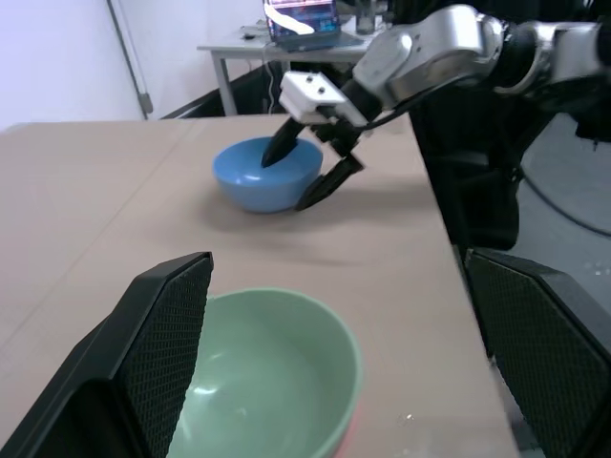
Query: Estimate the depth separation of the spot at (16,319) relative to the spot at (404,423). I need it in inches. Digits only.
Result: 4.0
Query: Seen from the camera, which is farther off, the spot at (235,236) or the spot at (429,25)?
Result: spot at (235,236)
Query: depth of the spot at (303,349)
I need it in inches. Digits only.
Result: 10.0
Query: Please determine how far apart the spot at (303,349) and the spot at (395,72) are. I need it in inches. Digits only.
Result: 10.0
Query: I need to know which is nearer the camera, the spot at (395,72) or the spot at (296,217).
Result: spot at (395,72)
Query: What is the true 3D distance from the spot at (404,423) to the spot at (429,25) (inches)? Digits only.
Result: 12.6
